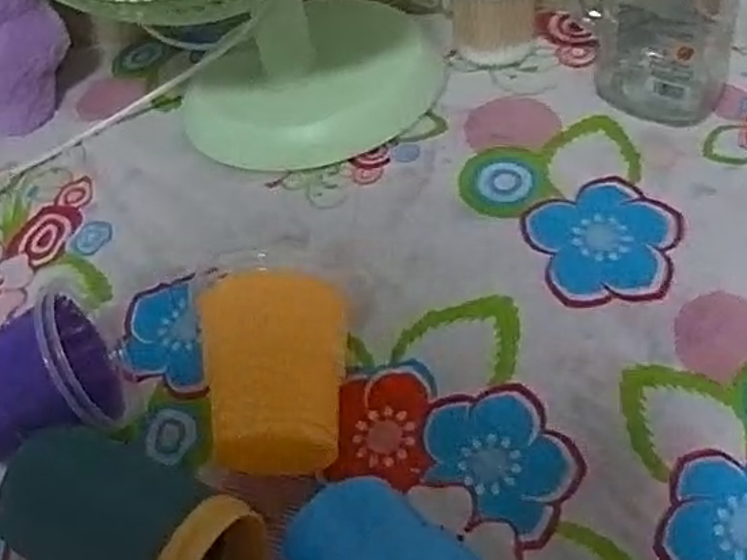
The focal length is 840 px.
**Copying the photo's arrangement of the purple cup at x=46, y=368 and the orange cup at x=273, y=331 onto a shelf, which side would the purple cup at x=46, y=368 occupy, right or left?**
Left.

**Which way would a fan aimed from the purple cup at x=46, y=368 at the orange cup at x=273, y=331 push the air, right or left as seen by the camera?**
Right.

